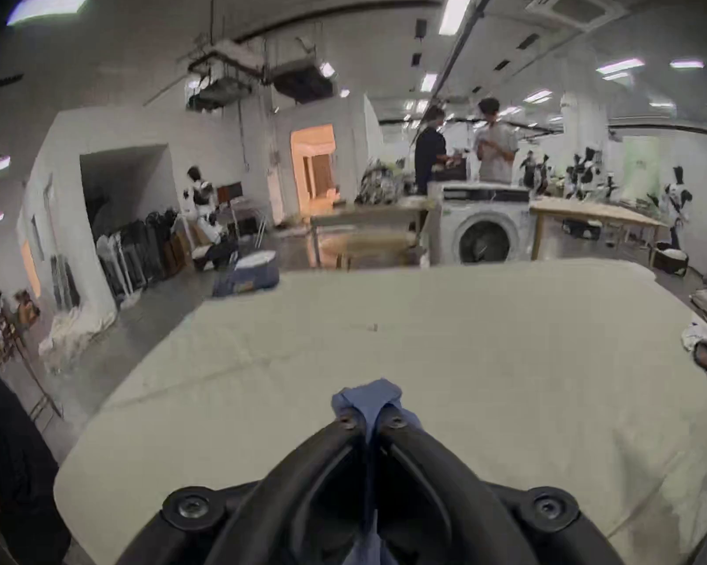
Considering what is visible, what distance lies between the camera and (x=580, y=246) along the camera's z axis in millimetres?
2865

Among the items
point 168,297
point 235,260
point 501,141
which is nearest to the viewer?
point 501,141

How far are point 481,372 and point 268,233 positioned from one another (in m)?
5.102

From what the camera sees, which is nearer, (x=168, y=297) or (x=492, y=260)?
(x=492, y=260)

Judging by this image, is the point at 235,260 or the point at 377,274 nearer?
the point at 377,274

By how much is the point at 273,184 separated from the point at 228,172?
120.0 centimetres

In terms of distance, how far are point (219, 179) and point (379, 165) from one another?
15.897 feet

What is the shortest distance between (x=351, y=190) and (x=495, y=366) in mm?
6243

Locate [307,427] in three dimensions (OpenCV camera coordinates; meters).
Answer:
(-0.082, 0.247, 0.377)

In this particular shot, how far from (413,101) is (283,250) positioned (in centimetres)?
653.2

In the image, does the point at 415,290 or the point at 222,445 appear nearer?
the point at 222,445

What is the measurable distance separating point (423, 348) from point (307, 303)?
0.407 meters

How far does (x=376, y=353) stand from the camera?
0.538m

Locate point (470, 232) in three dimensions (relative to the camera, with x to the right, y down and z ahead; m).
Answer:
(0.722, -0.315, 1.417)

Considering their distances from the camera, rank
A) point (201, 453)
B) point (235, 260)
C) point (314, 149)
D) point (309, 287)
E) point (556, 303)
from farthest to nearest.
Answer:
1. point (314, 149)
2. point (235, 260)
3. point (309, 287)
4. point (556, 303)
5. point (201, 453)

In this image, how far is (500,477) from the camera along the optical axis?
241 mm

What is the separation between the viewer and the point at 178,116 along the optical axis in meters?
3.482

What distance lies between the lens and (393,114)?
22.369 feet

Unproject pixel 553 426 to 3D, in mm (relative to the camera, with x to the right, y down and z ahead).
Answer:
(338, 242, 284)

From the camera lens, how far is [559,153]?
4655 millimetres

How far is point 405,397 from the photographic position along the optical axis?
1.362ft

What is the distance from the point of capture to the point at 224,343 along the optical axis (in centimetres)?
61.4

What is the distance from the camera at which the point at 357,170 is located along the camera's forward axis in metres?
5.935
